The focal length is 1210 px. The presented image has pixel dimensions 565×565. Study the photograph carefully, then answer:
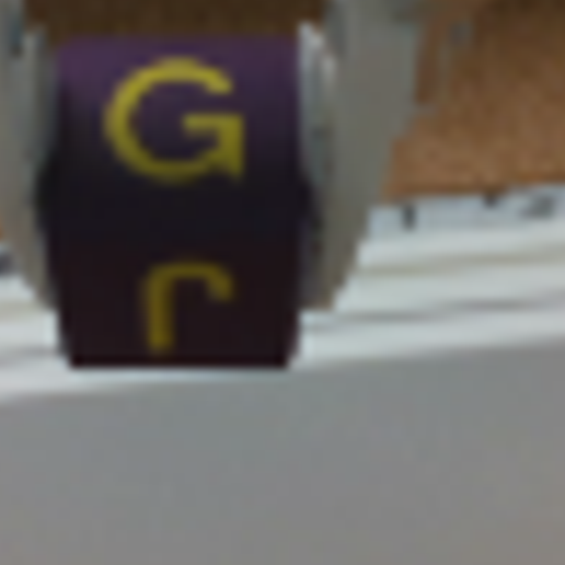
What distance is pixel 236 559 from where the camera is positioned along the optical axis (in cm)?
28.6

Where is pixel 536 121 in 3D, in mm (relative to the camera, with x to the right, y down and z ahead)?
(71, -46, 345)

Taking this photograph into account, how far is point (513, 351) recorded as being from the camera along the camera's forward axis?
11.09 inches

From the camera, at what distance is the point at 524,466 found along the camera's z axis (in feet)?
0.931

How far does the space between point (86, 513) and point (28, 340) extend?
42 mm

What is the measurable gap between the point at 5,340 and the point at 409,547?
106mm

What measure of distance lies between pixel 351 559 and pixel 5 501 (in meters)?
0.081

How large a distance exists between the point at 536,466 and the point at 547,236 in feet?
0.204

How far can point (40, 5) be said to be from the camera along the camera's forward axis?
0.434 meters

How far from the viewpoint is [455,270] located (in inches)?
11.91

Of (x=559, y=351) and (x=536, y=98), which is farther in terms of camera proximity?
(x=536, y=98)

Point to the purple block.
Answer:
(167, 213)

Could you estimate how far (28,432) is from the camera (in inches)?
10.65

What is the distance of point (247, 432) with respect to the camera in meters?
0.275

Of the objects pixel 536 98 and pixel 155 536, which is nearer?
pixel 155 536

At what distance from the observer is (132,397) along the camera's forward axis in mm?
272

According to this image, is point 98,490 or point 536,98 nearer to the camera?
point 98,490

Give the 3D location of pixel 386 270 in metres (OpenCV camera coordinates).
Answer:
(0.026, -0.003, 0.303)
